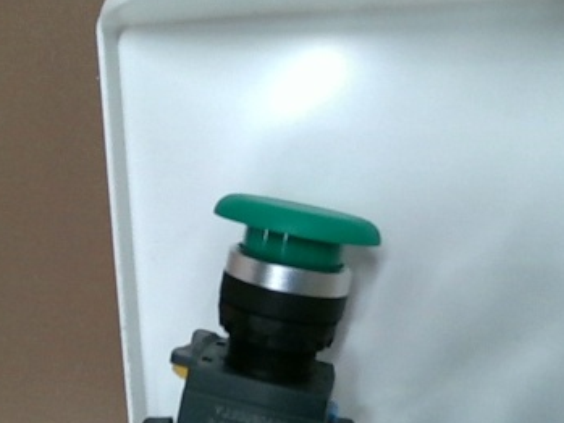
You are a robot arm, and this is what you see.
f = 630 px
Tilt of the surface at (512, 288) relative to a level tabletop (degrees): 3°
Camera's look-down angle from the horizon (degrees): 77°
